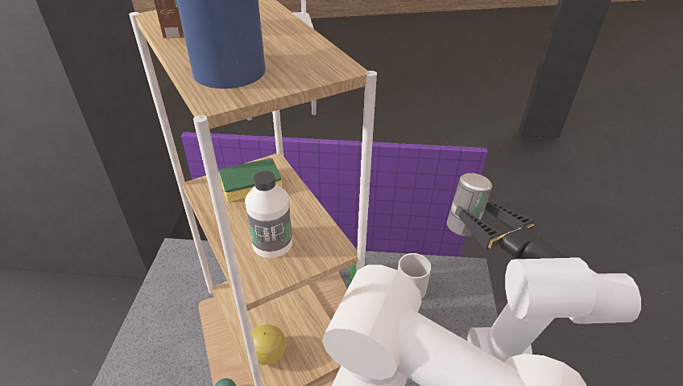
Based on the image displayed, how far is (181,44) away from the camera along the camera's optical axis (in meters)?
0.591

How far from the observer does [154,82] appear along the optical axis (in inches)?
28.78

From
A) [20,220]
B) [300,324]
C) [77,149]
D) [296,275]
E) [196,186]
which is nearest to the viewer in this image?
[296,275]

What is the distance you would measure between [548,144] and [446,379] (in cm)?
230.5

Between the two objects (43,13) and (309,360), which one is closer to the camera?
(309,360)

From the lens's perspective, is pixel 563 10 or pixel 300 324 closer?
pixel 300 324

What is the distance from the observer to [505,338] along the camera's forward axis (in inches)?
29.40

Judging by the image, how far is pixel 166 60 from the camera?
1.827 feet

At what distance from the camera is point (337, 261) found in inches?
28.87

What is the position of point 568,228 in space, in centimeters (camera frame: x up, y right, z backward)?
(-16.0, 101.2, -210.6)

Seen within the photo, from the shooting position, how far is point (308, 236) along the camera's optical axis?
77.3 centimetres

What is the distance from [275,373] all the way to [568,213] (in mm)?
1742

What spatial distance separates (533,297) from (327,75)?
386mm

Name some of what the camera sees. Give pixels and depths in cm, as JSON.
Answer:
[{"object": "can", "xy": [469, 200], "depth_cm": 95.4}, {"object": "sponge", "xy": [243, 178], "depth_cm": 83.9}, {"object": "bottle", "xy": [269, 216], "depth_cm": 67.9}]

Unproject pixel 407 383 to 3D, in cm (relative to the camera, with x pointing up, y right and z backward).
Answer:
(-37.6, 13.1, -92.7)

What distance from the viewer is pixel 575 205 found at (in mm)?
2223

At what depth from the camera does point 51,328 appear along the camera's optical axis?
170.1cm

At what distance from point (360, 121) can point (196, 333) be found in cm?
193.8
